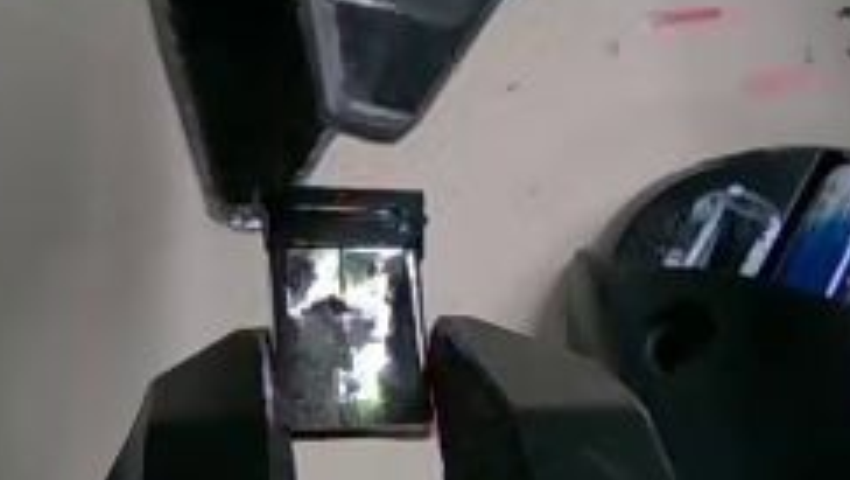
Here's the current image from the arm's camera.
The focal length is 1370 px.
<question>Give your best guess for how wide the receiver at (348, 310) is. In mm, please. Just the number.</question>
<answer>11</answer>
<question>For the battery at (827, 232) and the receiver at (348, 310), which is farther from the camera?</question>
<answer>battery</answer>
